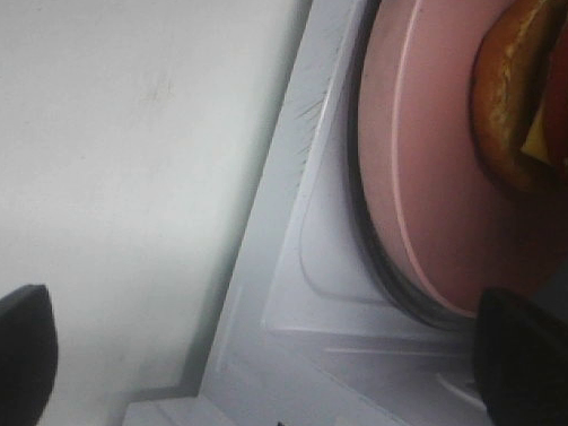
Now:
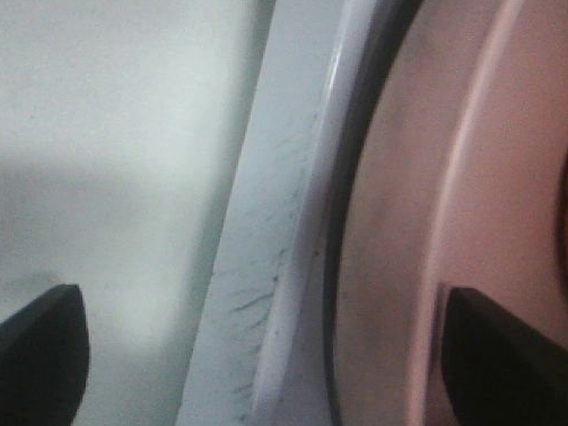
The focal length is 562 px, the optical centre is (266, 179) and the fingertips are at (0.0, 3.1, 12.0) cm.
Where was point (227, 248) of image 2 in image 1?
[294, 86]
